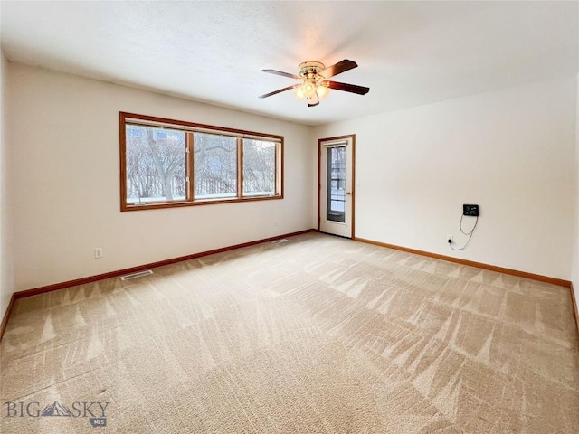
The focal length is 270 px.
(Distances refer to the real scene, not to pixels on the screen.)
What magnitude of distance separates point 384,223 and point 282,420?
4.10 meters

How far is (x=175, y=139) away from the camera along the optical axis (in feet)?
13.2

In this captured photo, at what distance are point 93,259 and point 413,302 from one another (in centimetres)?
379

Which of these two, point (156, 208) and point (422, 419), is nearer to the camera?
point (422, 419)

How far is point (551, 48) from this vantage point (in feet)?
7.95

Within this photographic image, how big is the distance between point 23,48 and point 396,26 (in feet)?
10.9

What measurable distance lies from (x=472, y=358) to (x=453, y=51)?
264 centimetres

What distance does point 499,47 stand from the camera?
7.90 feet

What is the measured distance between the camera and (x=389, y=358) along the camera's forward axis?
1.90 metres

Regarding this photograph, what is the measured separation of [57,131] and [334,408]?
12.5 ft

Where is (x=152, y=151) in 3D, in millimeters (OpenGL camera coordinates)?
(-1955, 935, -3795)

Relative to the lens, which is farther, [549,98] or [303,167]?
[303,167]

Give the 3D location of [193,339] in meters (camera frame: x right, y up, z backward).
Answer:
(-0.77, -0.98, -2.13)

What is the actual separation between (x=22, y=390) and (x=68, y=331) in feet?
2.23

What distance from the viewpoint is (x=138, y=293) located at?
297 cm

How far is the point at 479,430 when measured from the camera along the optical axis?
1.36 meters

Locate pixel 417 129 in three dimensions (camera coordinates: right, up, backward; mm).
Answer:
(2107, 1437, -4379)

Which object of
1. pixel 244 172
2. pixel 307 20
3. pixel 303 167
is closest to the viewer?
pixel 307 20

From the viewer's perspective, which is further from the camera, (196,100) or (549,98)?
(196,100)

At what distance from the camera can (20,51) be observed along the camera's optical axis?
2.50 metres

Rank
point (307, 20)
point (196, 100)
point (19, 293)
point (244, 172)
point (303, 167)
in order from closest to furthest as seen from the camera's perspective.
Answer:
point (307, 20) → point (19, 293) → point (196, 100) → point (244, 172) → point (303, 167)

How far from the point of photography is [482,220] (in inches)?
149

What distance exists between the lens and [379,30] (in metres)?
2.15
